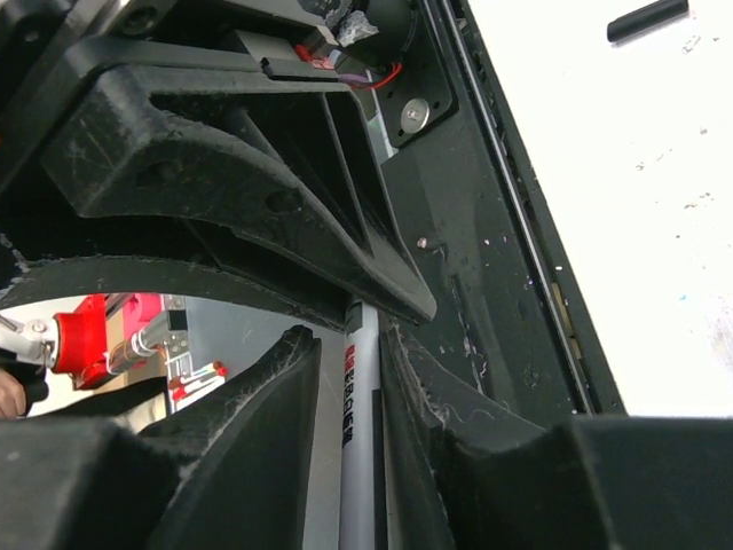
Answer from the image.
Question: Which of the spot at (502, 297) and the spot at (81, 309) is the camera farther from?
Answer: Farther: the spot at (81, 309)

Question: Which of the spot at (593, 25) and the spot at (115, 171) is the camera farther from?
Answer: Farther: the spot at (593, 25)

Question: Which of the spot at (397, 173) and the spot at (60, 207) is the camera farther from?
Answer: Farther: the spot at (397, 173)

Question: I'd like the distance from the camera to the spot at (226, 42). I need it in cm. Roughly is fine.
Answer: Its depth is about 11 cm.

Question: how far the spot at (397, 173) from the spot at (502, 297)
I need it in cm. Roughly is fine.
Answer: Roughly 15 cm in a straight line.

